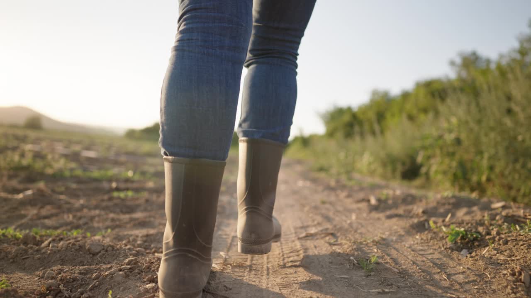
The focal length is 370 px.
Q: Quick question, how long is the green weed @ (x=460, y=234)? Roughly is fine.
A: Approximately 10 cm
